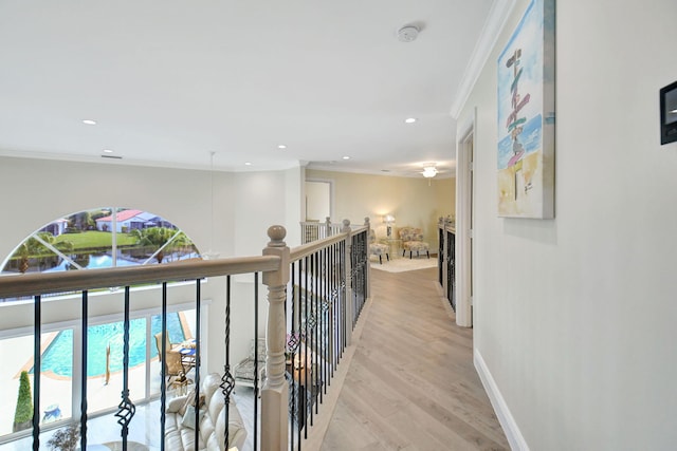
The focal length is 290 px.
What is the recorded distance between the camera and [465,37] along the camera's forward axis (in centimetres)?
190

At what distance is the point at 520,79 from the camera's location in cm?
133

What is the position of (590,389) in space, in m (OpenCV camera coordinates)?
(0.80, 0.52, 0.92)

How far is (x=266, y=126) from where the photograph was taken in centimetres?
385

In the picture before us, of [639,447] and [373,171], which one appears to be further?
[373,171]

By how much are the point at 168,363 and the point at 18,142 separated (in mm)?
5156

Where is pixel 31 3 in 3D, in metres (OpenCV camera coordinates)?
(-1.69, -1.22, 1.60)

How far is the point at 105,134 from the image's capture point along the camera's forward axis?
4.28m

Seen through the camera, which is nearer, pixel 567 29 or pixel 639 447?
pixel 639 447

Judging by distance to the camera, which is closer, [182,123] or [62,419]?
[182,123]

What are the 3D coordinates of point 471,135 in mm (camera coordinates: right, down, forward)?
(1304, -883, 2852)

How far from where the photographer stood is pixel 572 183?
39.4 inches

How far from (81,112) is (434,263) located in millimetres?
7095

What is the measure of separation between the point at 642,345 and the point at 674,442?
0.19 m

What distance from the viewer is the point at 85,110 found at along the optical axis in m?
3.22

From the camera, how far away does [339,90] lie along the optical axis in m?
2.72

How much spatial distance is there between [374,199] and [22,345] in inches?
315

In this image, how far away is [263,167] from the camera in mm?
7152

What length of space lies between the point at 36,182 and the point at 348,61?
6.49m

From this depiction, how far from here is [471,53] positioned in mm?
2080

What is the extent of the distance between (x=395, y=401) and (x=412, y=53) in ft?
7.96

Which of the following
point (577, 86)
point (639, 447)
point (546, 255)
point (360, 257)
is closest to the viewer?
point (639, 447)

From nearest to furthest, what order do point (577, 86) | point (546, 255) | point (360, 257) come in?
point (577, 86)
point (546, 255)
point (360, 257)
